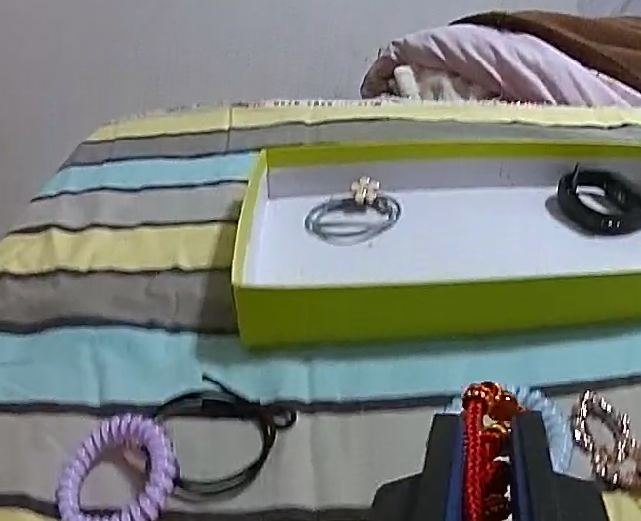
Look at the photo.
What distance separates the point at x=37, y=364 from the camera, in inches? Round it. Answer in JSON.
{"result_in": 11}

The point at x=321, y=342 nearer to the lens than the point at x=234, y=157? Answer in JSON.
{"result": true}

Depth to the point at x=457, y=151, please. (in inches) Round it. Answer in JSON.
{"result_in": 15}

